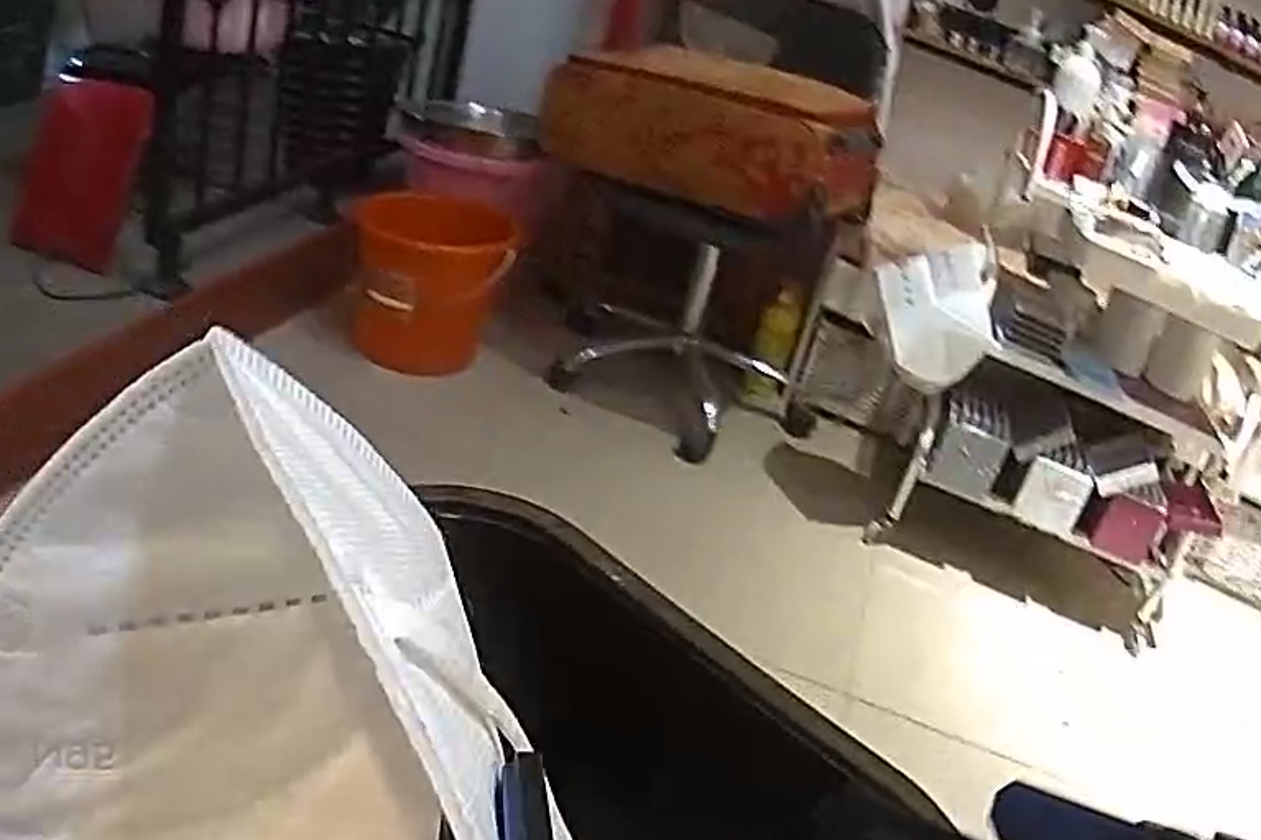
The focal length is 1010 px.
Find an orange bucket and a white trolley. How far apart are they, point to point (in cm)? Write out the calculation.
Orange bucket: pixel (429, 280), depth ≈ 164.0 cm
White trolley: pixel (1117, 349), depth ≈ 140.3 cm
Offset across the image ≈ 112.5 cm
Depth offset = 164.0 − 140.3 = 23.7 cm
Straight-line distance = √(offset across the image² + depth offset²) = √(112.5² + 23.7²) = 115.0 cm
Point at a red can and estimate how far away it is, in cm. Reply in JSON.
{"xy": [81, 168], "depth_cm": 152.6}
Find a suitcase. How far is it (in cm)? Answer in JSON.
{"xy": [706, 152], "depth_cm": 142.5}
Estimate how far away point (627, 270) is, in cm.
201.6
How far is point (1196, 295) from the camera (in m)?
1.12
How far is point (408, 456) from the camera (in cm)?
152.6
